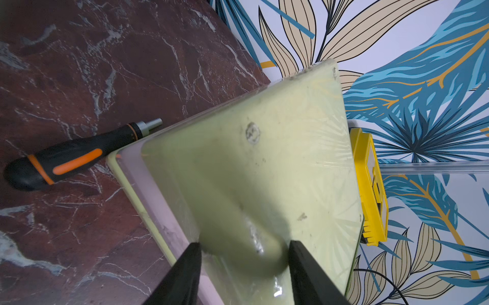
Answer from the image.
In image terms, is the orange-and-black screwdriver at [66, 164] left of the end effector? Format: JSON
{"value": true}
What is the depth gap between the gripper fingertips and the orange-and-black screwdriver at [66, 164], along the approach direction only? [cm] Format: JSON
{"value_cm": 8.7}
